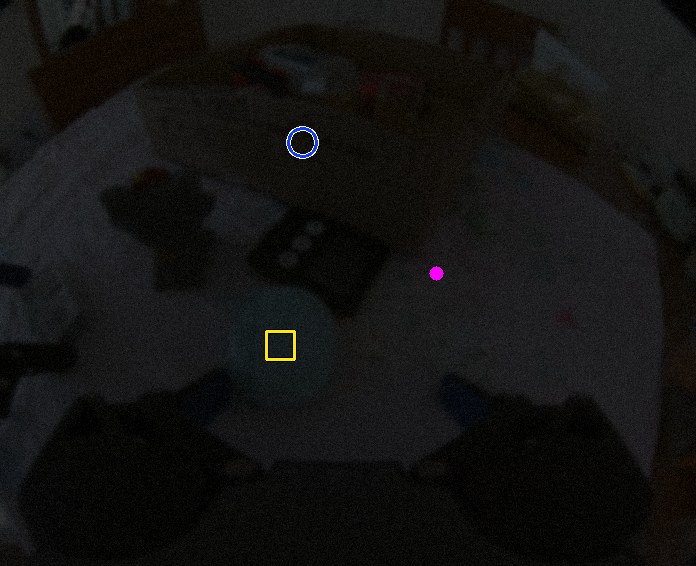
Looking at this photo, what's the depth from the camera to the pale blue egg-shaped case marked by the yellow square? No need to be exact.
137 millimeters
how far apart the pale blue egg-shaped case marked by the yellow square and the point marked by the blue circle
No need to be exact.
105 millimeters
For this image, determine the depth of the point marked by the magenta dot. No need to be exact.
185 millimeters
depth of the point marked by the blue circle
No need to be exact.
158 millimeters
